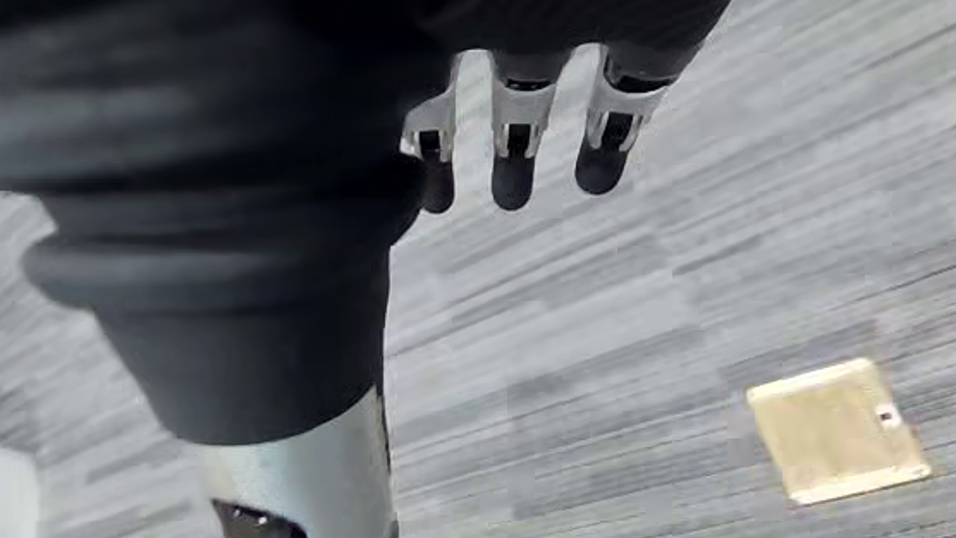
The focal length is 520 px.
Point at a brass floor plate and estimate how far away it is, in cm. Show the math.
Location: (836, 435)
Endpoints: (821, 370), (855, 494)
Size in the image = √((855 - 821)² + (494 - 370)²) = 129 px
Actual size ≈ 11.5 cm
Depth = focal length · actual size / size in the image = 520 · 11.5 / 129 = 46.4 cm
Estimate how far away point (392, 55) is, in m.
0.049
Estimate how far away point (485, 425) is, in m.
0.669
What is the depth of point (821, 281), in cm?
53.4
